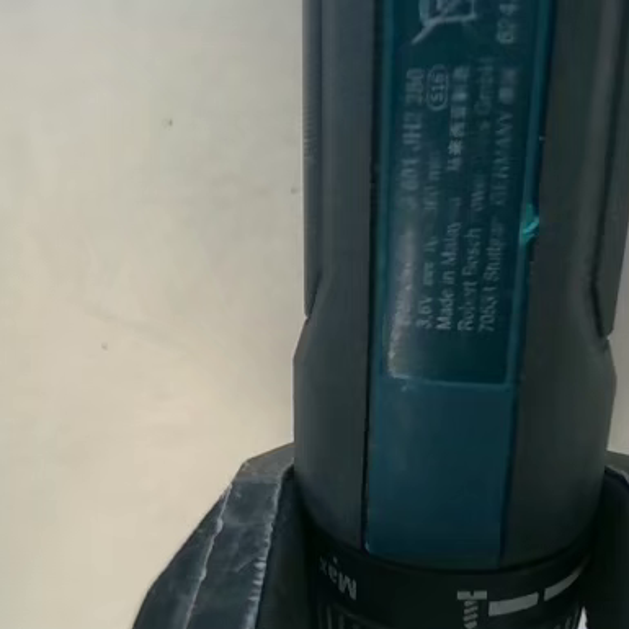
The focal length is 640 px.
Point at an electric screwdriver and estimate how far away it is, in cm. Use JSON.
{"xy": [472, 126], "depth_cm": 5.8}
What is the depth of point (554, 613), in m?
0.08
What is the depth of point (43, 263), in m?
0.10
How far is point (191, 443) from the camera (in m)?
0.11
